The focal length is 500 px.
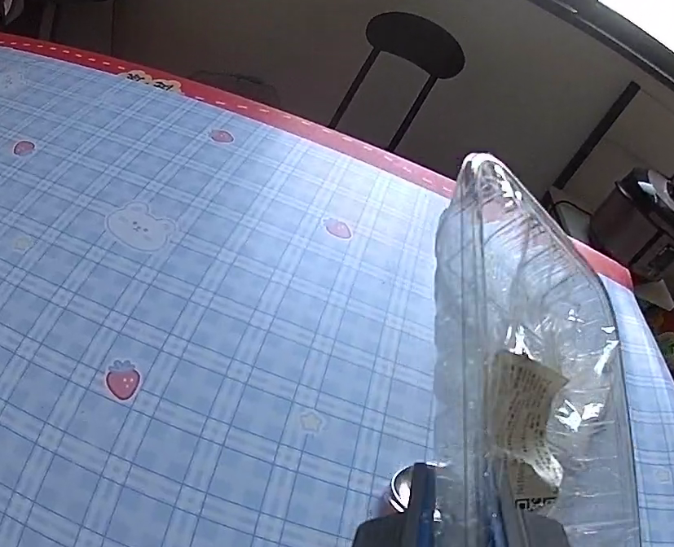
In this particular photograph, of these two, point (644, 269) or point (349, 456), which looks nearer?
point (349, 456)

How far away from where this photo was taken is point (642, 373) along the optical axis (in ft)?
1.57

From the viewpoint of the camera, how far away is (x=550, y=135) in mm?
1382

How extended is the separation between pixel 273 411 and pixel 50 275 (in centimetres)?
21.4

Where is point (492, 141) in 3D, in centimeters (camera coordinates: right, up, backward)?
(44.6, 40.9, -142.7)

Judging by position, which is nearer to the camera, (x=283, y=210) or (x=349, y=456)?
(x=349, y=456)

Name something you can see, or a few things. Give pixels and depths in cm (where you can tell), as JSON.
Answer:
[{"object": "clear plastic food tray", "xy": [522, 291]}, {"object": "checked tablecloth", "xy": [90, 291], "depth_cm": 36.0}]

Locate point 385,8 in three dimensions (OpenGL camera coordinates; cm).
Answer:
(8.5, 69.8, -118.7)

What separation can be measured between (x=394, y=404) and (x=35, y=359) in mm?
272

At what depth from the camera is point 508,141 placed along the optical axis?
1420mm

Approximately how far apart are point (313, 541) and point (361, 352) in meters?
0.16

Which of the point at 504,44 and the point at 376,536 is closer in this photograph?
the point at 376,536

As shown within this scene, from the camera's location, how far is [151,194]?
451mm

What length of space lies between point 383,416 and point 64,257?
0.29 meters

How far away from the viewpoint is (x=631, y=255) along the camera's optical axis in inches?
46.21

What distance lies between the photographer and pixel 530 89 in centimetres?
129.1

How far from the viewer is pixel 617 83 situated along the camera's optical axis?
1.22 metres

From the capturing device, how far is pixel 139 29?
124.6 cm
